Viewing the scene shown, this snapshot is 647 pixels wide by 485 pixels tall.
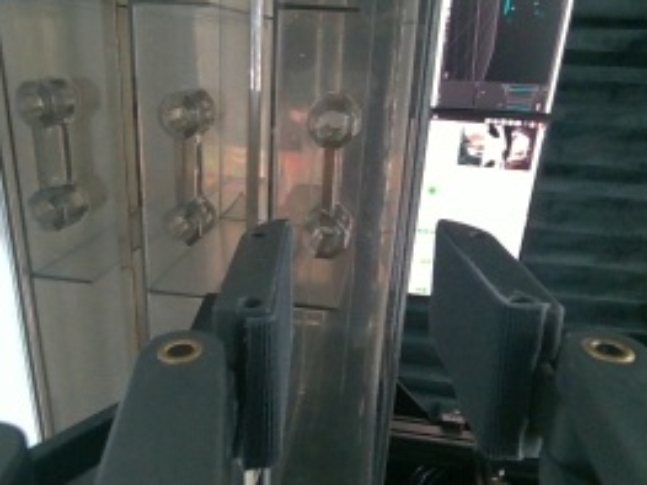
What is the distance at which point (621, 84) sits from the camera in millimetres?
1745

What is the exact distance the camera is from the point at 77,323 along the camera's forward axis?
0.139 m

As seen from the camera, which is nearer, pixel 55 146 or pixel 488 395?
pixel 488 395

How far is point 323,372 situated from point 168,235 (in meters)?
0.049

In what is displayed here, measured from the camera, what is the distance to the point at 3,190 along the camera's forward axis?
0.134 m

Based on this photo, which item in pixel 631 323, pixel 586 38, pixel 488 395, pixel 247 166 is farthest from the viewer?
pixel 631 323

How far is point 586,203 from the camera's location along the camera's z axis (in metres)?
1.895

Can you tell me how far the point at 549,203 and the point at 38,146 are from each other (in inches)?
78.17

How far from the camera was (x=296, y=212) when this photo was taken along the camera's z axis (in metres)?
0.114

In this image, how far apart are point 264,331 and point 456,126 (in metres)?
1.545

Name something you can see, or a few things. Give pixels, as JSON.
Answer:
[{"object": "see-through knob handle", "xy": [328, 173]}]

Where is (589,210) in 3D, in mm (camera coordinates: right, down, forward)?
(947, -115, 1904)

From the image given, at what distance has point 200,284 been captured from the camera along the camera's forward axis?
0.125m

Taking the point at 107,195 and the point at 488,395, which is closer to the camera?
the point at 488,395

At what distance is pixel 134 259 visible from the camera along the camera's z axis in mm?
124

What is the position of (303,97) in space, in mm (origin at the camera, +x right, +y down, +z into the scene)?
(-4, -28, 101)

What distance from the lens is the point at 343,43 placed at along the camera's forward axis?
9.5 cm

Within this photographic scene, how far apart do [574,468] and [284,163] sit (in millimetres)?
73
